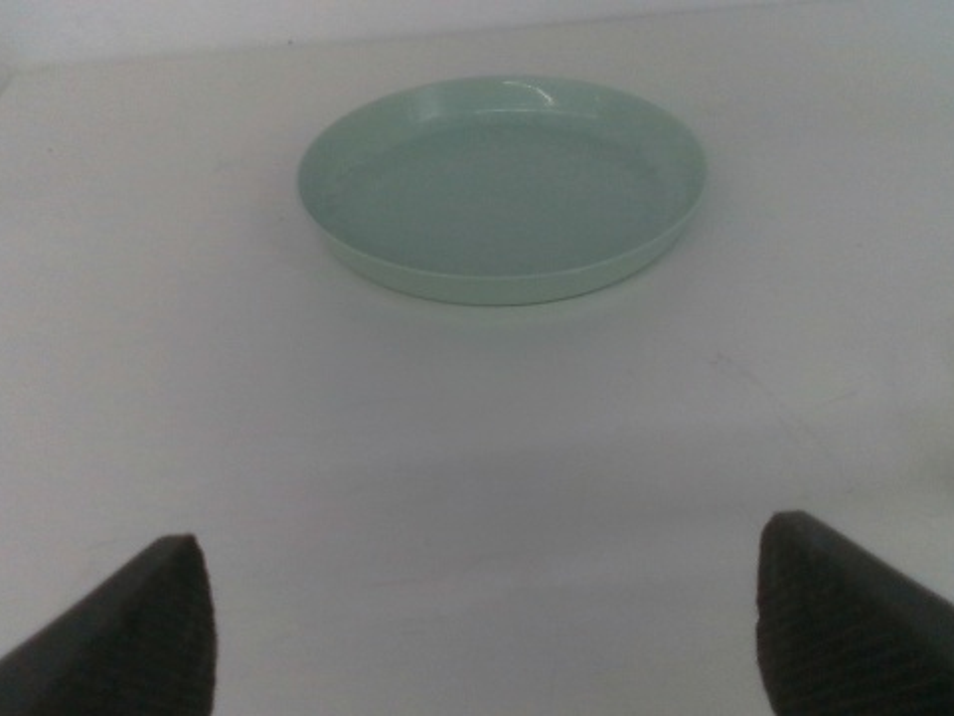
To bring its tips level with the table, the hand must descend 4.7 inches.
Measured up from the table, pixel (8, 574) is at 0.0 inches.
